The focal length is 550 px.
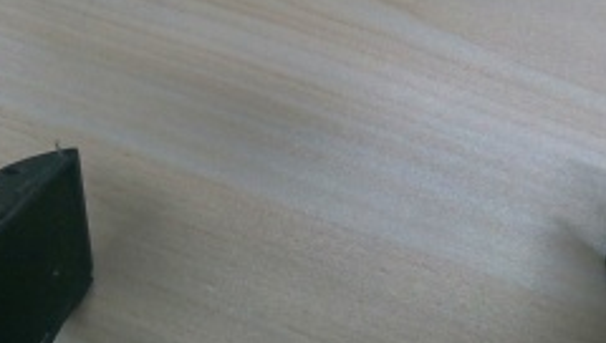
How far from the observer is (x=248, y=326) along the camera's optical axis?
0.096 meters

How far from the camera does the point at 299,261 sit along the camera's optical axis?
0.328 feet

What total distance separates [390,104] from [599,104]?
43mm

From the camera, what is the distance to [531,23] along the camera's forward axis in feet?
0.397

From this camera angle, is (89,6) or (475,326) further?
(89,6)

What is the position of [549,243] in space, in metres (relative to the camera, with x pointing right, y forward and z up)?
(0.045, 0.101, -0.013)

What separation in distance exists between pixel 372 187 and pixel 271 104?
0.088 ft

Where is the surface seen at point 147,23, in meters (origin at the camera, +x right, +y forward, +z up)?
(-0.035, 0.121, 0.033)

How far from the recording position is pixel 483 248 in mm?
101

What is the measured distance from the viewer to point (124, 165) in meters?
0.107

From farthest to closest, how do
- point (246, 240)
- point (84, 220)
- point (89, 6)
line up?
1. point (89, 6)
2. point (246, 240)
3. point (84, 220)

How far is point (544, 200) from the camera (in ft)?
0.343

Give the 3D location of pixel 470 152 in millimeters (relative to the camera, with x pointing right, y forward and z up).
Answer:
(33, 108, 4)

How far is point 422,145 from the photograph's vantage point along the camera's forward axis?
0.109 m

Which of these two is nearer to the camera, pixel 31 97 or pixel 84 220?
pixel 84 220

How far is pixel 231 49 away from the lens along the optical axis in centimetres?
11.8

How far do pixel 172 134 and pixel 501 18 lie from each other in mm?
76

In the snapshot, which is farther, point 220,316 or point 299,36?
point 299,36

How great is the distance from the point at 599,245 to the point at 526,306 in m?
0.019

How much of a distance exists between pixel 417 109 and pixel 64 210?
0.070 metres

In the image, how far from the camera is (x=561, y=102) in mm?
113

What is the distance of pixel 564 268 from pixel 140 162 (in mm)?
81

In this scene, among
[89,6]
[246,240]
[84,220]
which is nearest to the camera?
[84,220]
